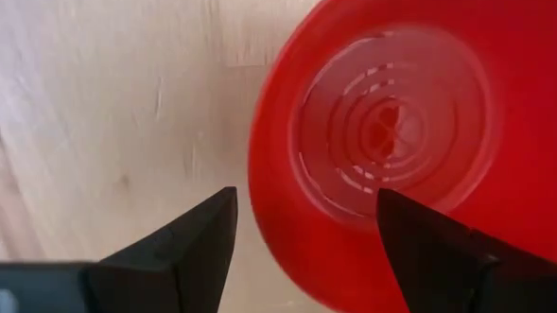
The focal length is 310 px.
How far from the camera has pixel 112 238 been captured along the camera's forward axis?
5.22 inches

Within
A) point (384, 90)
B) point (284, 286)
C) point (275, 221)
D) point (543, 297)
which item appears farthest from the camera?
point (284, 286)

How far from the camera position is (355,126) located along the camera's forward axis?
124 mm

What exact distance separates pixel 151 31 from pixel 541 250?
6.51 inches

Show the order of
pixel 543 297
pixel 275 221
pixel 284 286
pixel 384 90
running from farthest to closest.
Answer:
pixel 284 286 > pixel 384 90 > pixel 275 221 > pixel 543 297

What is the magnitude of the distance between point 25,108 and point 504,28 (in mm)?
183

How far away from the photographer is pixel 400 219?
0.088 metres

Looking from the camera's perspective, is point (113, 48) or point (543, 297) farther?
point (113, 48)

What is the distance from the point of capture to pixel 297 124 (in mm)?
117

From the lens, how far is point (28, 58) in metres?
0.113

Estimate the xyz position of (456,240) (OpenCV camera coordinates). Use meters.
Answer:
(0.040, 0.019, 0.067)

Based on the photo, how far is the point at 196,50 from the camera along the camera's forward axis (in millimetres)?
114

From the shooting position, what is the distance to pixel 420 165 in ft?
0.434

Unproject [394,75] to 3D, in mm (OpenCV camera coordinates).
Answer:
(46, -32, 119)

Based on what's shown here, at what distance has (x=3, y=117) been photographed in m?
0.118

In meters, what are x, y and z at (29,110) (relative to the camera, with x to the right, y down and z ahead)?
(-0.097, -0.018, 0.118)

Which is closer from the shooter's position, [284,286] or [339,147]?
[339,147]

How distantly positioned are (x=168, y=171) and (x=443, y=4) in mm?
121

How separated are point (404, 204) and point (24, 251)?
0.511ft

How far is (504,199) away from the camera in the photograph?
0.125 m

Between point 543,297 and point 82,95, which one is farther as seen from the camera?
point 82,95

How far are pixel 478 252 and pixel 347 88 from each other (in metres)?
0.075

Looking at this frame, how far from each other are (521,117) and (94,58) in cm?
16.9
